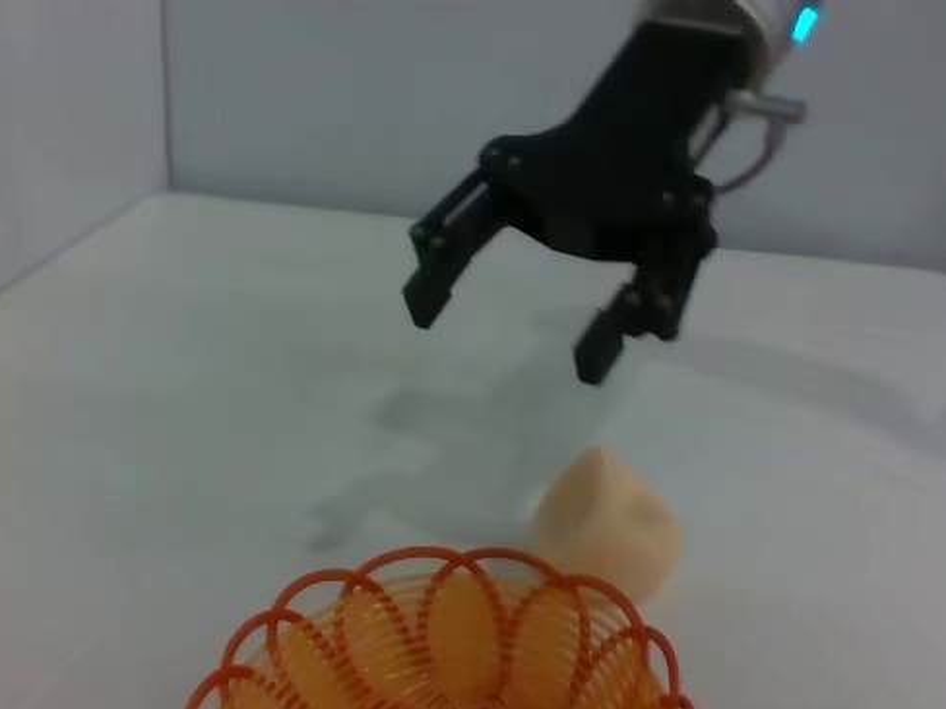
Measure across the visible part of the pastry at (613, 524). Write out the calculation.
Physical span ≈ 5.4 cm
Opposite edges: (547, 491), (677, 556)
Apparent span = sqrt((677 - 547)^2 + (556 - 491)^2) = 145 px
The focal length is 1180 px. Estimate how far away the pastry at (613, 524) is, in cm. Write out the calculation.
Depth = focal length * physical span / apparent span = 1180 * 5.4 / 145 = 43.9 cm
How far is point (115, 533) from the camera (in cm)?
48.7
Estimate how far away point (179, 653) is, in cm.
42.0
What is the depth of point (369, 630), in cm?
37.2
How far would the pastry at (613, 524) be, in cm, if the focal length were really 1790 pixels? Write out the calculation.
Depth = focal length * physical span / apparent span = 1790 * 5.4 / 145 = 66.7 cm
